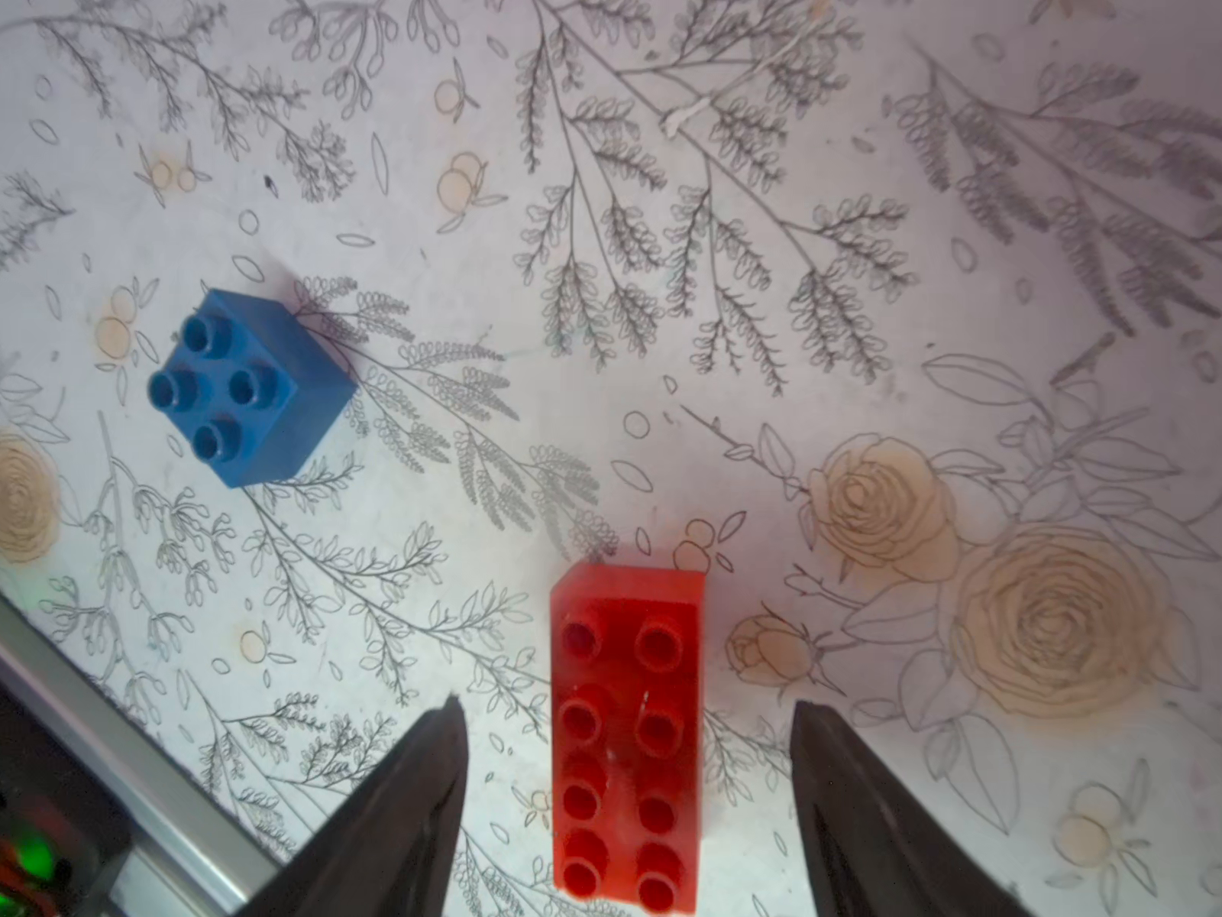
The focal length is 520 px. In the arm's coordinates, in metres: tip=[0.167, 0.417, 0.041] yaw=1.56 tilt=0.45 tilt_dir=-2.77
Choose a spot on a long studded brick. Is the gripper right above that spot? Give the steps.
Long studded brick: at (627, 739)
Where the gripper would land: (655, 729)
Offset right in the picture ≈ -0.006 m
Offset up in the picture ≈ -0.004 m
Picture right, in the arm's axes = (cos(yaw), sin(yaw)) = (cos(1.56), sin(1.56)) = (0.011, 1.000)
Picture up, in the arm's axes = (-sin(yaw), cos(yaw)) = (-1.000, 0.011)
Move = offset right × picture right + offset up × picture up = -0.006 × (0.011, 1.000) + (-0.004) × (-1.000, 0.011) = (0.004, -0.006) m
Goal = tip + move = (0.167, 0.417) + (0.004, -0.006) = (0.171, 0.411) m
Length of the move = √(0.004² + (-0.006)²) = 0.007 m
Lined up (within 0.02 m)? 0.007 < 0.02, so yes
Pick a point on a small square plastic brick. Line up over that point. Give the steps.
Small square plastic brick: at (249, 387)
Where the gripper would land: (655, 729)
Offset right in the picture ≈ -0.096 m
Offset up in the picture ≈ 0.063 m
Picture right, in the arm's axes = (cos(yaw), sin(yaw)) = (cos(1.56), sin(1.56)) = (0.011, 1.000)
Picture up, in the arm's axes = (-sin(yaw), cos(yaw)) = (-1.000, 0.011)
Move = offset right × picture right + offset up × picture up = -0.096 × (0.011, 1.000) + 0.063 × (-1.000, 0.011) = (-0.064, -0.095) m
Goal = tip + move = (0.167, 0.417) + (-0.064, -0.095) = (0.103, 0.322) m
Length of the move = √((-0.064)² + (-0.095)²) = 0.115 m
Already lined up (within 0.02 m)? 0.115 ≥ 0.02, so no
